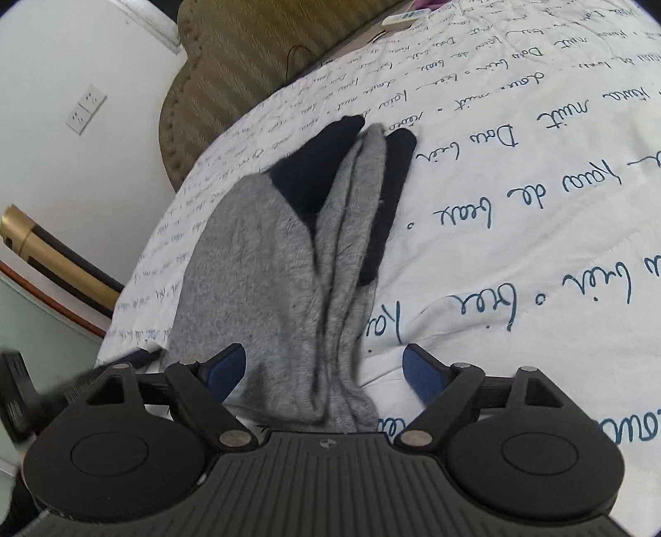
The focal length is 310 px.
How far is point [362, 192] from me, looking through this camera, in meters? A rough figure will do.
0.20 m
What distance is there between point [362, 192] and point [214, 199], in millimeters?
388 mm
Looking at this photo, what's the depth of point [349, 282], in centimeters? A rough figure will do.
17 cm
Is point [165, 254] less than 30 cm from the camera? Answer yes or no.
no
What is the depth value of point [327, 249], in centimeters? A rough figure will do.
18 cm
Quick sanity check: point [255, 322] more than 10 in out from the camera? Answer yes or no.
no
